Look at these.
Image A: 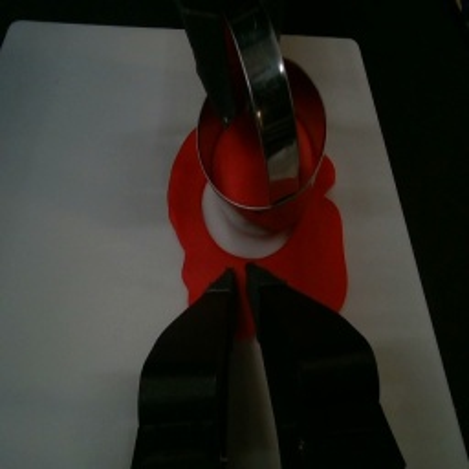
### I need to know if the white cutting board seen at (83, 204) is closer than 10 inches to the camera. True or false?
true

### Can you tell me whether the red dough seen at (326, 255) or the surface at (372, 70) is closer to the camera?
the red dough seen at (326, 255)

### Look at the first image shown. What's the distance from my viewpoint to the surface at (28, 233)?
about 6.1 inches

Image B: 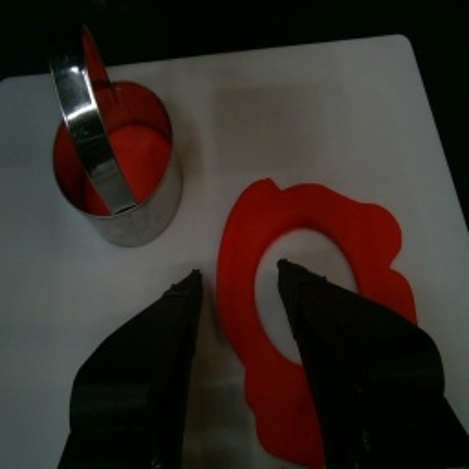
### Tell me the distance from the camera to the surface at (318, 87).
about 7.1 inches

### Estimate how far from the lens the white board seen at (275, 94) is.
about 7.0 inches

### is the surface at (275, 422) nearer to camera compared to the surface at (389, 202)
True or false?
true

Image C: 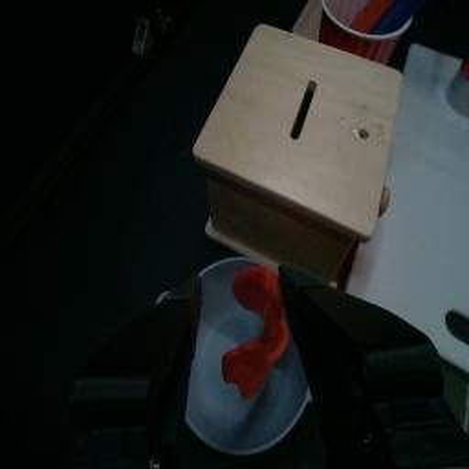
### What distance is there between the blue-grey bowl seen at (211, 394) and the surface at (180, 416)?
about 7.8 inches

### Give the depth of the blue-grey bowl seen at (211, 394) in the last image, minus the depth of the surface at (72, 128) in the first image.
4.3 inches

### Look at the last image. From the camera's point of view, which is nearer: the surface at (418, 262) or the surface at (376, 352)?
the surface at (376, 352)

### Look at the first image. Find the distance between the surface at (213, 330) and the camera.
about 3.5 inches

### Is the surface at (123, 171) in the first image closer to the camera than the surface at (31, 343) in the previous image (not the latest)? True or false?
false

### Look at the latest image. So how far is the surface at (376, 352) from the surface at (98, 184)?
about 16.4 inches

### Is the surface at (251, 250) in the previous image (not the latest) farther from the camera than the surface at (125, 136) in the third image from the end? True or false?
false

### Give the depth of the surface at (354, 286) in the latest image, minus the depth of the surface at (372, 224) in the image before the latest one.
6.4 inches

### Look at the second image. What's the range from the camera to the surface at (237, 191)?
about 6.3 inches

